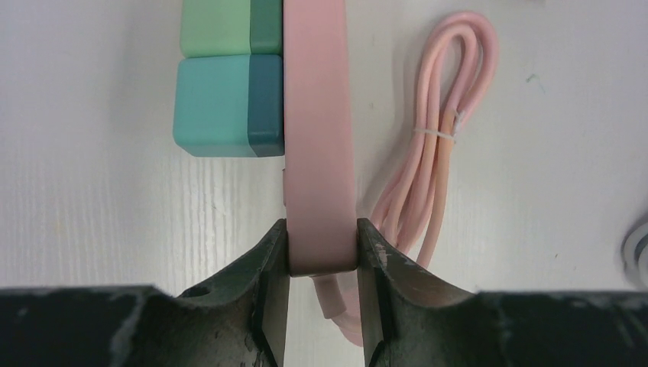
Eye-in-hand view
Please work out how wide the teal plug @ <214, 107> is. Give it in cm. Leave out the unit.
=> 4.5
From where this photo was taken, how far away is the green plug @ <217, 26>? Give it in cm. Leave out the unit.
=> 14.1
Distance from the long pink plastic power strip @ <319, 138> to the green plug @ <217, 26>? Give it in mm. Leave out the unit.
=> 68
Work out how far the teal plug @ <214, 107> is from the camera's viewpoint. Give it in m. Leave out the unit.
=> 0.135
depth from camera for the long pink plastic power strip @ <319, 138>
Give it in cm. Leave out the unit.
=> 13.1
